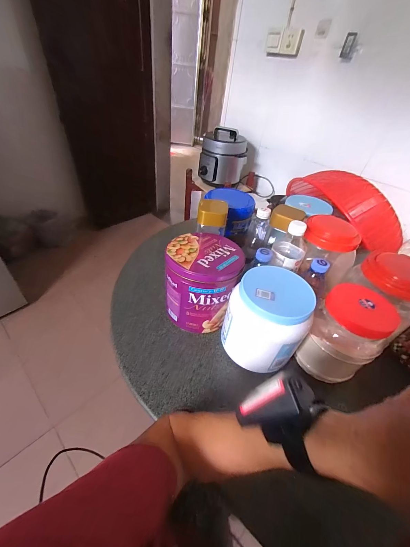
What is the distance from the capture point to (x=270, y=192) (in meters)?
1.419

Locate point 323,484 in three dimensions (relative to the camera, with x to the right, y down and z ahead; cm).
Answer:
(15.2, 27.2, 28.8)

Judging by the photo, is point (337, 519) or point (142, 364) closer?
point (337, 519)

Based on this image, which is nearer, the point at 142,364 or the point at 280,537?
the point at 280,537

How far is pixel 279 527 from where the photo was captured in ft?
0.945

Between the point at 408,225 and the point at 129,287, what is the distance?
1180mm

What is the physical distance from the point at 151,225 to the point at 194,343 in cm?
199.8

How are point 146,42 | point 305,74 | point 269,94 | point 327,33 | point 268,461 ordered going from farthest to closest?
point 146,42 → point 269,94 → point 305,74 → point 327,33 → point 268,461

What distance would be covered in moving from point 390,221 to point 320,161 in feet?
1.748

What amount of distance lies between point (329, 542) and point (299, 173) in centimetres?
138.3

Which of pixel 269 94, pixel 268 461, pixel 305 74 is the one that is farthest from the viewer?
pixel 269 94

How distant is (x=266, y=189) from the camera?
142.4cm

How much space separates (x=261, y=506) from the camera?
304 mm

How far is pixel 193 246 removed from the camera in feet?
1.459

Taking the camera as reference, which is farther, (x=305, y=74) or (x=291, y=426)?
(x=305, y=74)

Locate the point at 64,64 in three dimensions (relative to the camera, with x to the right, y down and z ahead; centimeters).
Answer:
(-82.0, -121.3, 135.3)

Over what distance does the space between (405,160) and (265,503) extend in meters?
1.266

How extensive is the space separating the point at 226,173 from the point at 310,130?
44.7 cm

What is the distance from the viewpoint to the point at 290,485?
30.5 centimetres

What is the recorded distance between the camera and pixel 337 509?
27.1 cm

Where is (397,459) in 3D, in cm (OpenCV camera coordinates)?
(12.4, 12.0, 14.7)

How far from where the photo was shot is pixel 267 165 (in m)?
1.368

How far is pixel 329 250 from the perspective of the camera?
1.616 feet
